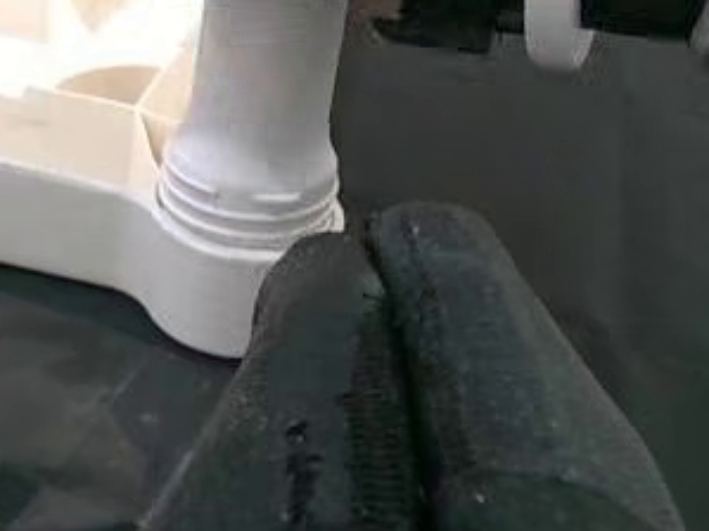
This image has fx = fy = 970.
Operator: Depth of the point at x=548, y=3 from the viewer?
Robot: Approx. 18.2 centimeters
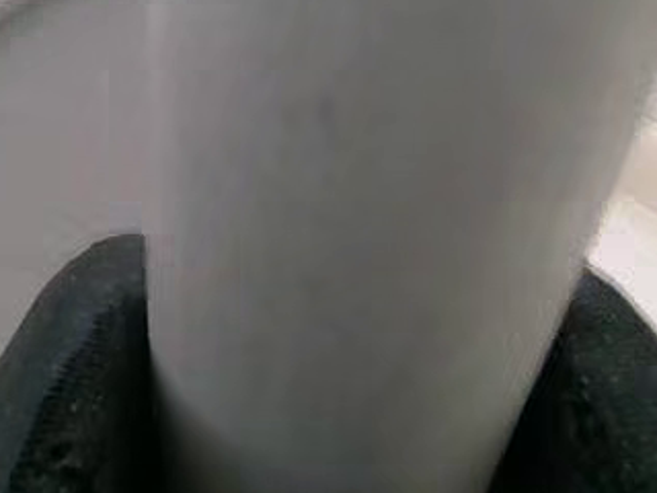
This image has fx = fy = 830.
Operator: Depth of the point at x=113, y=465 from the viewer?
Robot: Approx. 6.5 centimeters
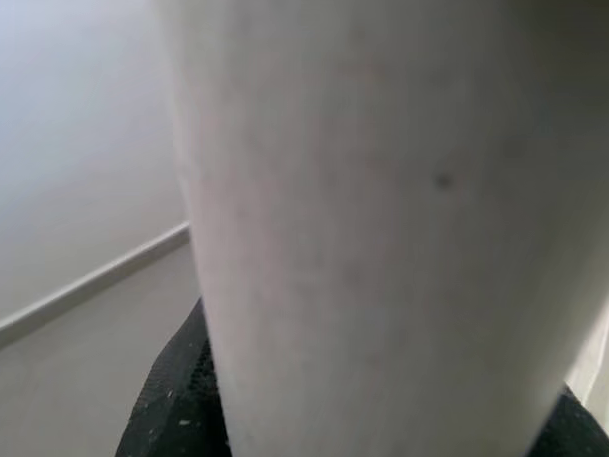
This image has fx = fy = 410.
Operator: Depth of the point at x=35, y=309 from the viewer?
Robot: Approx. 97.5 centimeters
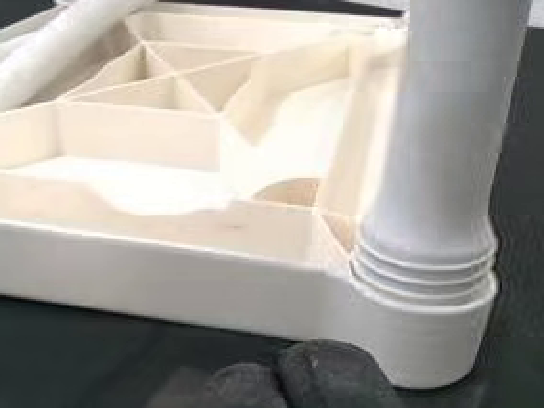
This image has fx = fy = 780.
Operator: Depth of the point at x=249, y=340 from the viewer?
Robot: Approx. 27.8 centimeters
